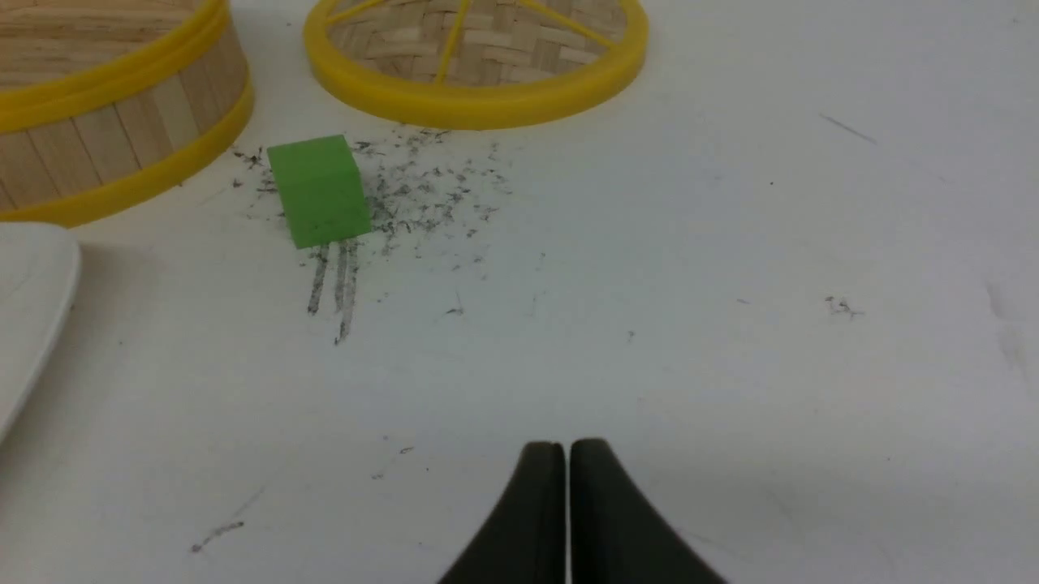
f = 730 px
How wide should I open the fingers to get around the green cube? 3.5 cm
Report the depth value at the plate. 30.6 cm
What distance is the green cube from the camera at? 32.1 cm
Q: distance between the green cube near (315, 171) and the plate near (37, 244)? 11.7 cm
